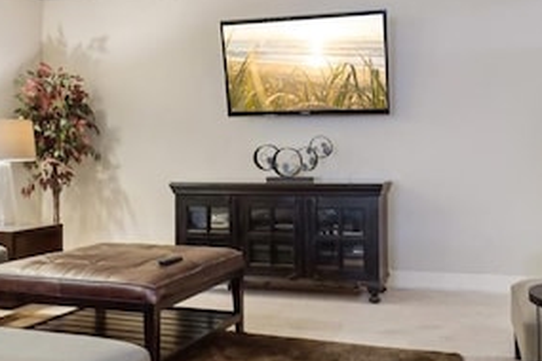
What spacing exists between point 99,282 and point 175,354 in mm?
489

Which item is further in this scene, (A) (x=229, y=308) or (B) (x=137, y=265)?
(A) (x=229, y=308)

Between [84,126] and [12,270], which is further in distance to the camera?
[84,126]

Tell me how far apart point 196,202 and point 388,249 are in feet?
4.96

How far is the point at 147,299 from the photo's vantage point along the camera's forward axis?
2732 mm

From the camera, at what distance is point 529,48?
14.9ft

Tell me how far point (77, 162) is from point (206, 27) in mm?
1636

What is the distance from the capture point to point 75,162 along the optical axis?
223 inches

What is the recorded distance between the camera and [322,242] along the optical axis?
456 cm

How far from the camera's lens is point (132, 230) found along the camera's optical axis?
570cm

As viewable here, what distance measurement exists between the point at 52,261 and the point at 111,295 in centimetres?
56

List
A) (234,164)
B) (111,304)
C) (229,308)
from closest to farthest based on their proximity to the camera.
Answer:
(111,304), (229,308), (234,164)

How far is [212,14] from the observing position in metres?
5.37

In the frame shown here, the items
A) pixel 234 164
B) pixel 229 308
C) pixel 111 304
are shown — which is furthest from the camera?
pixel 234 164

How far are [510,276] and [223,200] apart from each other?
2168mm

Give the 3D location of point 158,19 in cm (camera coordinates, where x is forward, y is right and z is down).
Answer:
(553, -98, -141)

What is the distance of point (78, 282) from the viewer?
287 centimetres

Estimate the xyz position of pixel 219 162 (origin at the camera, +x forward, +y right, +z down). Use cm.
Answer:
(540, -43, -16)

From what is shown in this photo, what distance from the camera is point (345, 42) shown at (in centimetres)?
481

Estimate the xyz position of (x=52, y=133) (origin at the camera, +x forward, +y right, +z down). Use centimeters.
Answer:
(531, -181, -39)

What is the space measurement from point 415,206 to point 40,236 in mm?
2803

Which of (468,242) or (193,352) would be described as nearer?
(193,352)

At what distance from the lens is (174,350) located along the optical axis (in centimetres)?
302
